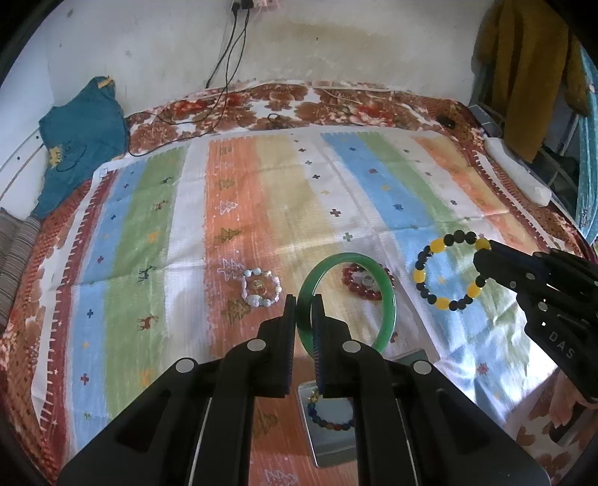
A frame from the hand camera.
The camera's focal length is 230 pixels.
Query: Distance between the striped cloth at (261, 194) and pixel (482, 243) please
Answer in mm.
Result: 382
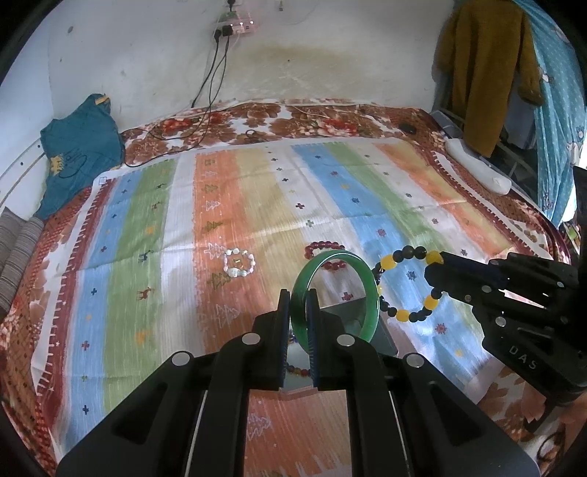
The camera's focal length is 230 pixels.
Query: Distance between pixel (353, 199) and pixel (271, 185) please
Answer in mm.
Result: 204
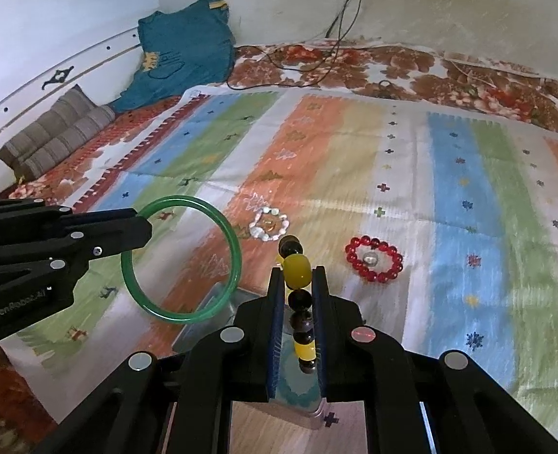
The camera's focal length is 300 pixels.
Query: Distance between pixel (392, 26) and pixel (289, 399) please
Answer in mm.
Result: 1066
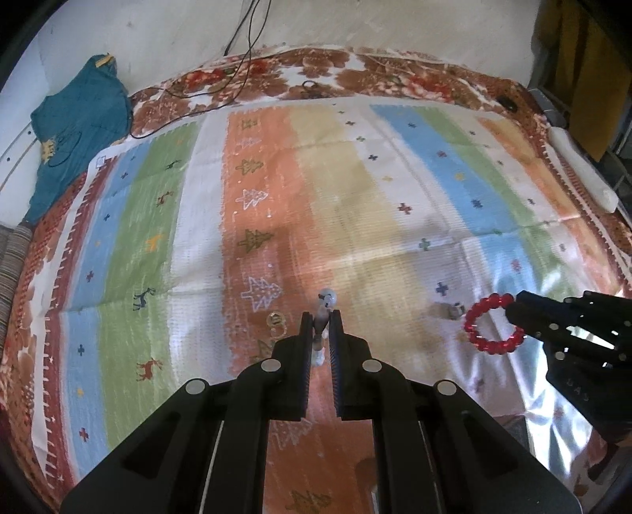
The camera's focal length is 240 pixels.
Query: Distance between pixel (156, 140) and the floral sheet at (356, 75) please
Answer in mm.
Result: 554
